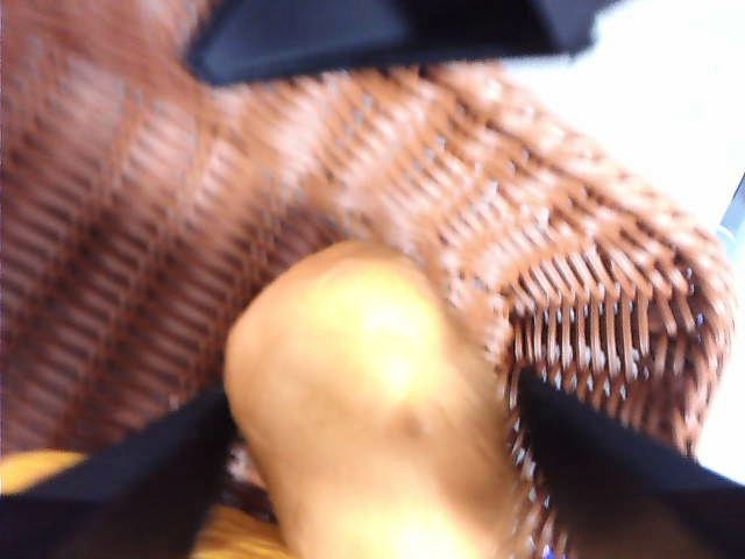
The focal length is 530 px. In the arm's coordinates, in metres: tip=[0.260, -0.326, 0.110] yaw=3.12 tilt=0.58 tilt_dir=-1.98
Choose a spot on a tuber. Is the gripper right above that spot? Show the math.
Tuber: at (373, 397)
Where the gripper would land: (380, 387)
Gap right in the picture ≈ -0.011 m
Gap up in the picture ≈ 0.000 m
Picture right, in the arm's axes = (cos(yaw), sin(yaw)) = (cos(3.12), sin(3.12)) = (-1.000, 0.022)
Picture up, in the arm's axes = (-sin(yaw), cos(yaw)) = (-0.022, -1.000)
Move = gap right · picture right + gap up · picture up = -0.011 · (-1.000, 0.022) + 0.000 · (-0.022, -1.000) = (0.011, 0.000) m
Goal = tip + move = (0.260, -0.326) + (0.011, 0.000) = (0.271, -0.326) m
Distance to move = √(0.011² + 0.000²) = 0.011 m
Lined up (within 0.02 m)? 0.011 < 0.02, so yes
